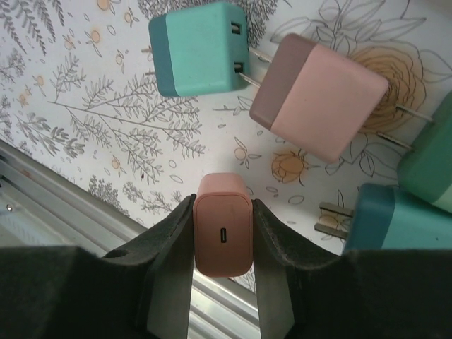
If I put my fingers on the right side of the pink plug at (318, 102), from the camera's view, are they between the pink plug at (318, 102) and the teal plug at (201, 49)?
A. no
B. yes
A
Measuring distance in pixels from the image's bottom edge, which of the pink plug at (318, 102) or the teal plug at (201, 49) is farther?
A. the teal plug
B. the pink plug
A
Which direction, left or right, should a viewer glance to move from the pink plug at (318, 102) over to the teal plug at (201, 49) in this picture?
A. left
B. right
A
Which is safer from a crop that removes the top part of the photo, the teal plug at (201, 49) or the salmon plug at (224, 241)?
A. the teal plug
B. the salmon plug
B
